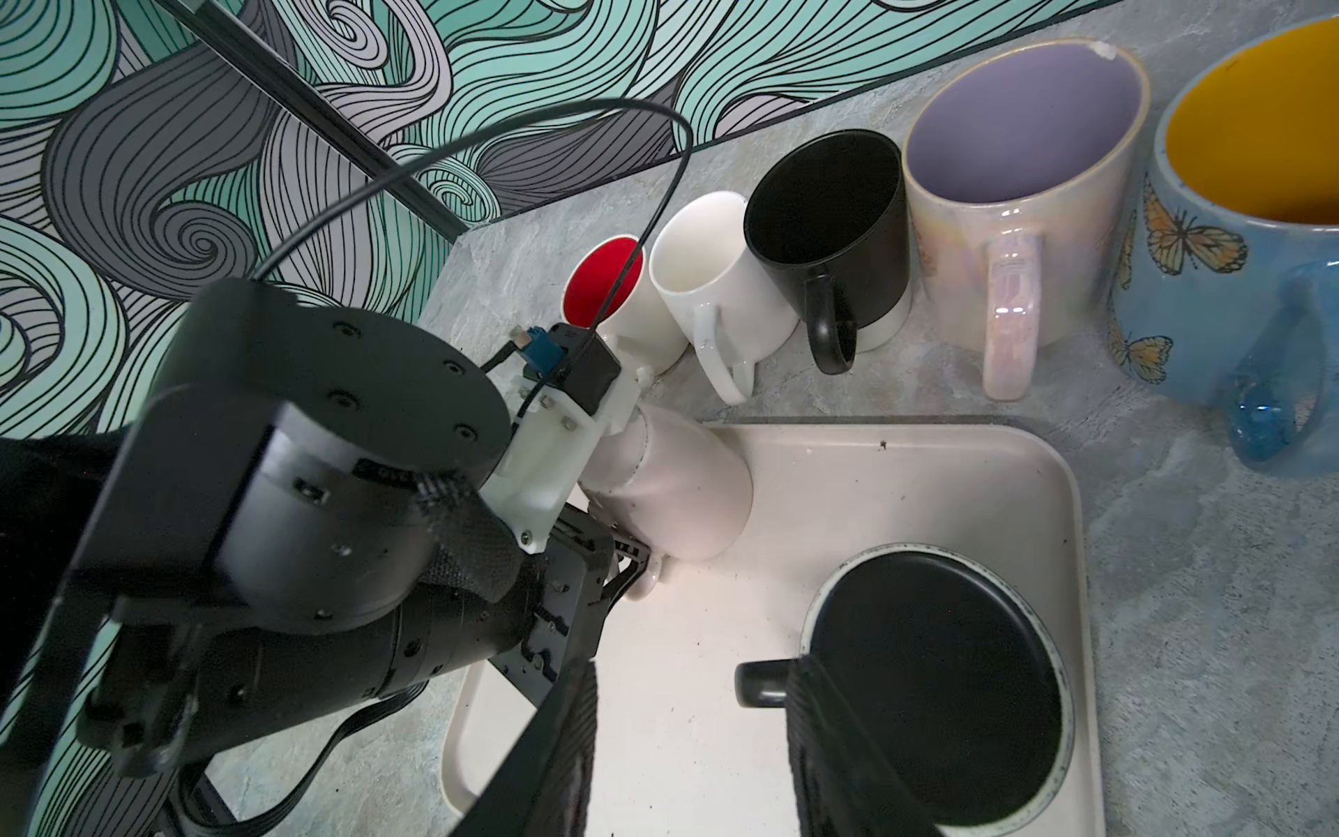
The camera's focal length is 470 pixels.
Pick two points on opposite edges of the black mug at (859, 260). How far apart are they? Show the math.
True span ≈ 11.9 cm
Edge pixels: (795, 149), (898, 327)
Span in pixels = sqrt((898 - 795)^2 + (327 - 149)^2) = 206 px
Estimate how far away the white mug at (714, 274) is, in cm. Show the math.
True span ≈ 11.7 cm
Edge pixels: (684, 207), (754, 365)
Span in pixels = sqrt((754 - 684)^2 + (365 - 207)^2) = 173 px
Distance = focal length * true span / span in pixels = 470 * 11.7 / 173 = 31.8 cm
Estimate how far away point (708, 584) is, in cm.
30.5
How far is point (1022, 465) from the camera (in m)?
0.242
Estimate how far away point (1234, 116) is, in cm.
17.2
